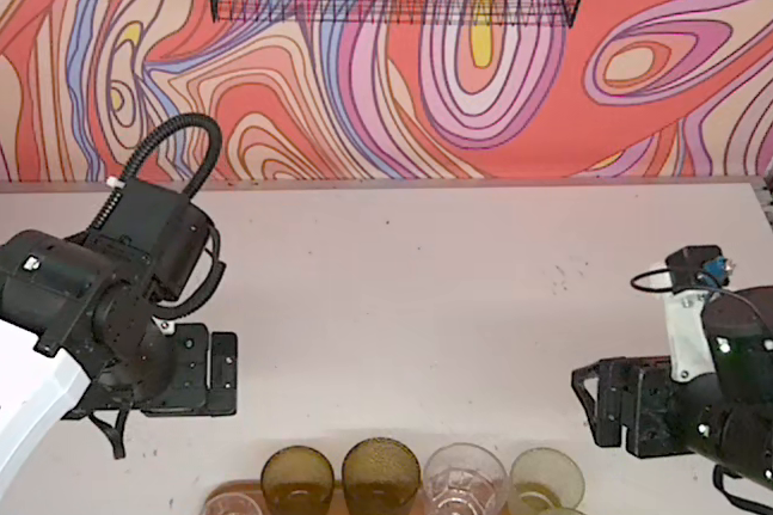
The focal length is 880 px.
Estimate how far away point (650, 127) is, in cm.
120.1
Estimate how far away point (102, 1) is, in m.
1.05
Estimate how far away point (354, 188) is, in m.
1.26
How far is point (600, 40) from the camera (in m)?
1.10
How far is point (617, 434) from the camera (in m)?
0.64
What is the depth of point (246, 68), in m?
1.12
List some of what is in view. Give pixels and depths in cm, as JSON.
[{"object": "brown glass back", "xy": [300, 485], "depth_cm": 90.3}, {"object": "clear glass", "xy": [460, 477], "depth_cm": 90.5}, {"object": "dark olive glass", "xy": [379, 476], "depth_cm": 90.7}]
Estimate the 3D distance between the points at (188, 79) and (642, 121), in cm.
61.5
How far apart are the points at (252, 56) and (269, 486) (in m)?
0.54
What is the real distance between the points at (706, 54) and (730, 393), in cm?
73.1
